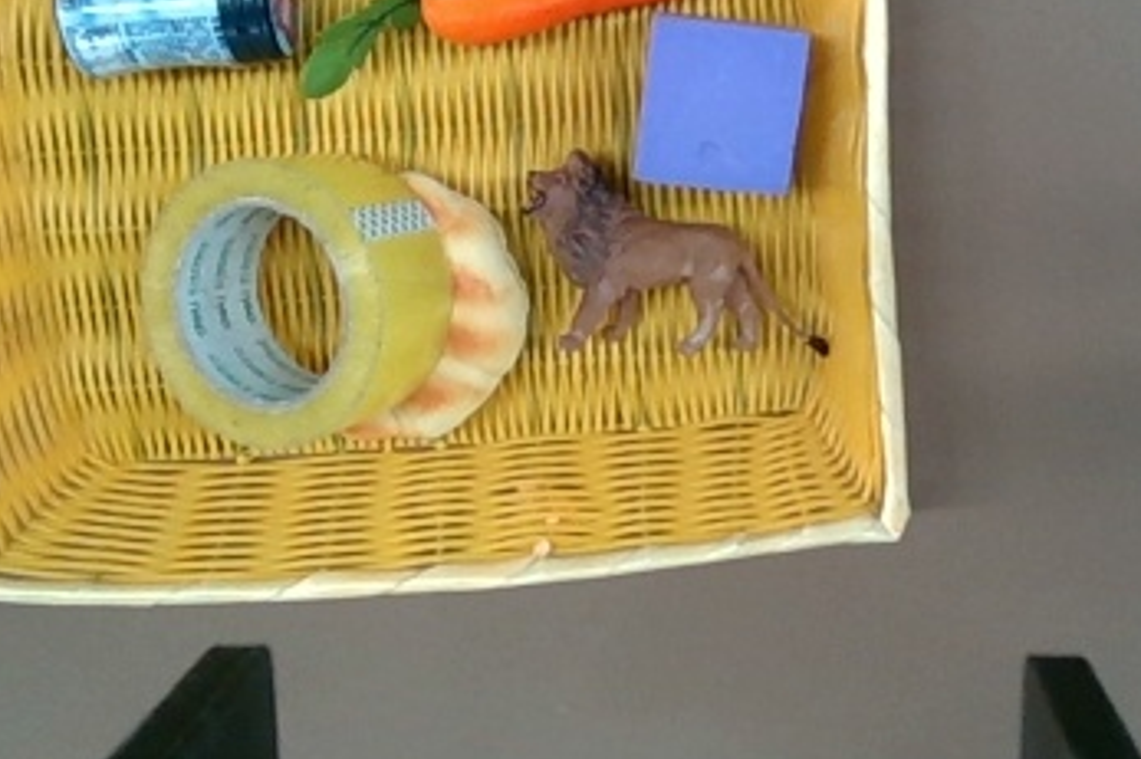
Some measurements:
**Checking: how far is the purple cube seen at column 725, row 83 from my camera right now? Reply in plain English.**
From where the picture was taken, the purple cube seen at column 725, row 83 is about 47.6 centimetres away.

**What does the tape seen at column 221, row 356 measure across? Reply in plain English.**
The real-world width of the tape seen at column 221, row 356 is close to 12.0 centimetres.

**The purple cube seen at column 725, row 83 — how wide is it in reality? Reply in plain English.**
Measured across, the purple cube seen at column 725, row 83 comes to 5.8 centimetres.

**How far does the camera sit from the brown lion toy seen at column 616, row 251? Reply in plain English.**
The z-distance from the camera to the brown lion toy seen at column 616, row 251 is 51.6 centimetres.

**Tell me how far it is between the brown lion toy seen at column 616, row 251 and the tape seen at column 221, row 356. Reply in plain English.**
The vector from the brown lion toy seen at column 616, row 251 to the tape seen at column 221, row 356 has a length of 16.2 centimetres.

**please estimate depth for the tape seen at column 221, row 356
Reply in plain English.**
The tape seen at column 221, row 356 sits 50.4 centimetres from the camera.

